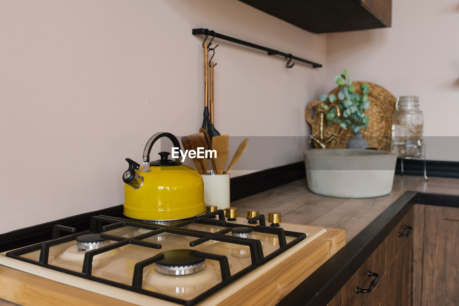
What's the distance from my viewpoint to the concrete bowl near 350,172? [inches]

roughly 93.7 inches

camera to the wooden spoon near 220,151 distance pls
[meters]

roughly 2.005 meters

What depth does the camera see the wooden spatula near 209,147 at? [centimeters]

roughly 202.7 centimeters

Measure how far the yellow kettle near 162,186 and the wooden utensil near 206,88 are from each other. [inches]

roughly 23.0 inches

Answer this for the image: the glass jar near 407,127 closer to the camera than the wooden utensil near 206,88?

no

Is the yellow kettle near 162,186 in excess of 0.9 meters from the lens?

yes

